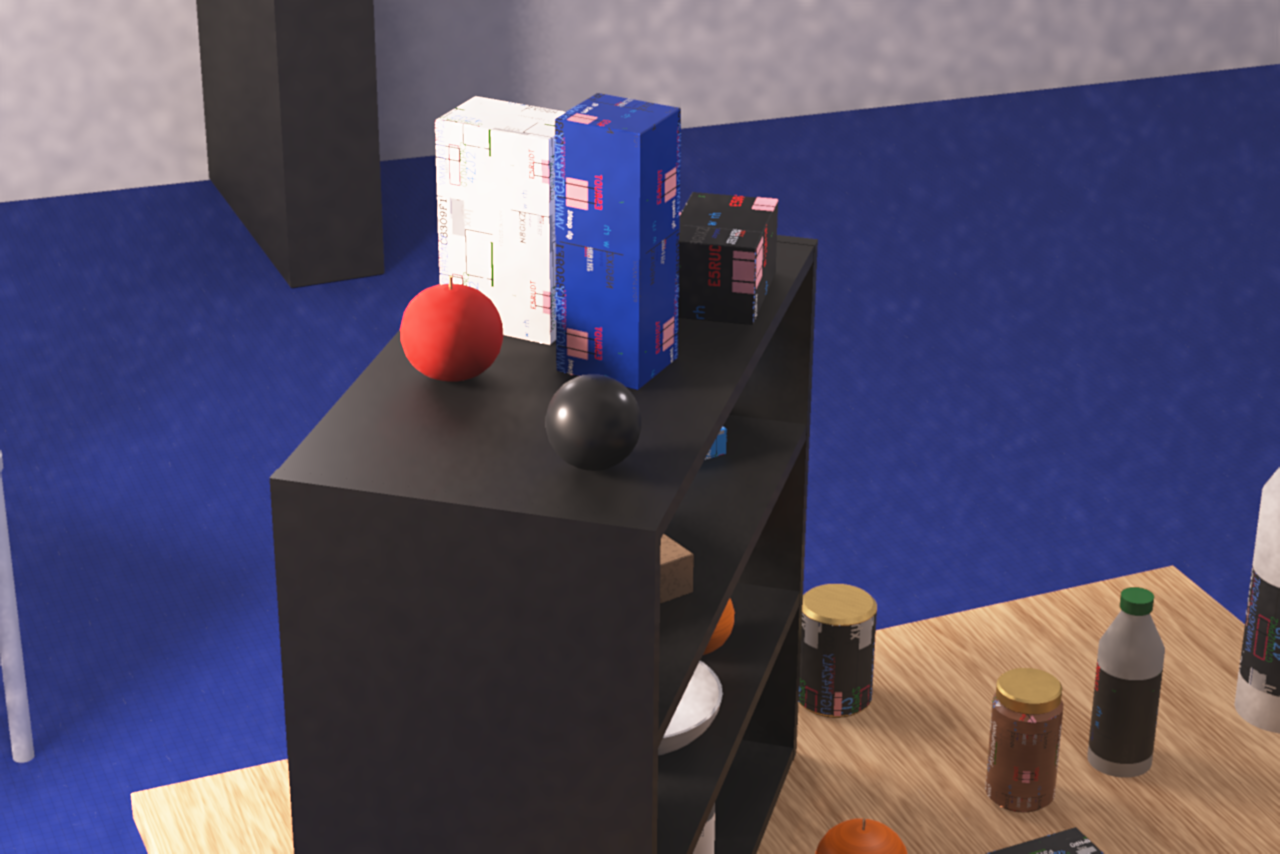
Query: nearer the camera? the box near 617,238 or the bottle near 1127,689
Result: box
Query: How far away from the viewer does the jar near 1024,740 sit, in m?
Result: 2.27
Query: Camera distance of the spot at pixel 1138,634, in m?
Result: 2.30
